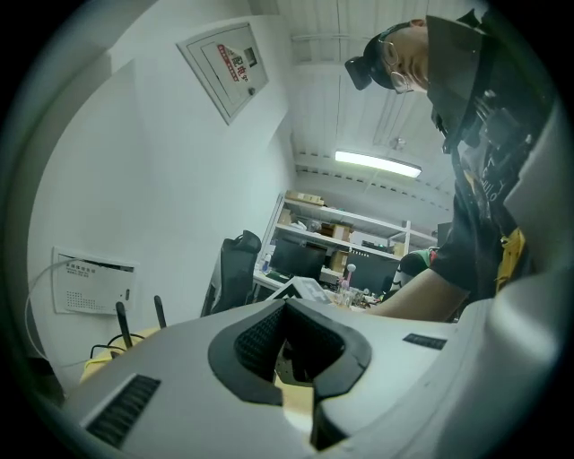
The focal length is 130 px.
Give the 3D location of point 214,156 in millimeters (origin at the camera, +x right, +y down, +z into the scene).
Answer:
(-356, -369, 589)

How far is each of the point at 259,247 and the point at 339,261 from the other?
44.51 inches

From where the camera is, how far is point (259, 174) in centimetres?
140.3

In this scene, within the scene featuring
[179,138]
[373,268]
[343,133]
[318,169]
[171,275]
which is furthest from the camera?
[318,169]

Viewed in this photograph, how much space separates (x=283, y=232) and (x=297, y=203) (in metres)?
0.659

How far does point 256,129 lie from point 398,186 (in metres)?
2.449

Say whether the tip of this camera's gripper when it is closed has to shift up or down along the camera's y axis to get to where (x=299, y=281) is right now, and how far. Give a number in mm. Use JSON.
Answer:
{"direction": "down", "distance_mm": 23}

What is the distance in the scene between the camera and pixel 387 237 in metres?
2.089

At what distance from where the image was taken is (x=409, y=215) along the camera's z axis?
2.177 meters

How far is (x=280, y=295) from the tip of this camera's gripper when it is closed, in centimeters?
9.0

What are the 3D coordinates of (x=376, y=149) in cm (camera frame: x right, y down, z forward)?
(139.2, -123.5, 167.1)

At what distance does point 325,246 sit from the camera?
2341 mm

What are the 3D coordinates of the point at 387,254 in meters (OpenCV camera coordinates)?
(1.369, 0.335, 1.565)

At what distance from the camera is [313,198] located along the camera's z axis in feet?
6.292

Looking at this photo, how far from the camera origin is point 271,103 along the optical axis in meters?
0.834

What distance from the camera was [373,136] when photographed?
4.912ft

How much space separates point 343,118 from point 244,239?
1.947 m

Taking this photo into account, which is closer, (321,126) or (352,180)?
(321,126)

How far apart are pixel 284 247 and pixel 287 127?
1.695 m

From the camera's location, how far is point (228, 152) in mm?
662

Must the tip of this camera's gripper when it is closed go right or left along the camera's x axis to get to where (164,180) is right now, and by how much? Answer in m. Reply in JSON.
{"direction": "left", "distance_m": 0.472}

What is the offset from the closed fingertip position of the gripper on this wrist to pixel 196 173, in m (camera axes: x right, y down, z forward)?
(-0.415, -0.311, 0.421)

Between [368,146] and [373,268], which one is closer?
[373,268]

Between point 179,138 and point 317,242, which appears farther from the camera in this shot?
point 317,242

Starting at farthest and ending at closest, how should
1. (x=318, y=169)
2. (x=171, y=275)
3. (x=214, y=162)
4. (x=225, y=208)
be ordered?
(x=318, y=169) → (x=225, y=208) → (x=214, y=162) → (x=171, y=275)

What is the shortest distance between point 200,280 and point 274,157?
1585 millimetres

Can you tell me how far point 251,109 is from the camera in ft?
2.246
